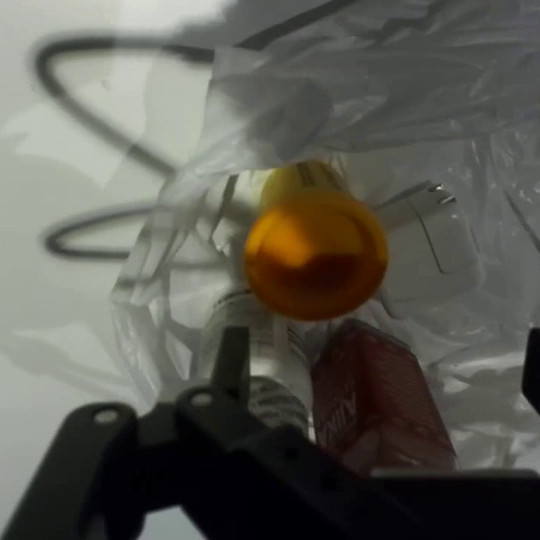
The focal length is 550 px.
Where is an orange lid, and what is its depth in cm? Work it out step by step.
Location: (316, 246)
Opposite edges: (247, 276), (384, 237)
Size in the image = √((384 - 247)² + (276 - 237)²) = 142 px
Real size ≈ 4.9 cm
Distance from the camera = focal length · real size / size in the image = 550 · 4.9 / 142 = 19.0 cm
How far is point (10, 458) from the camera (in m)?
0.31
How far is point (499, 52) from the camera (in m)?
0.17
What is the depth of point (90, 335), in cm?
27.1
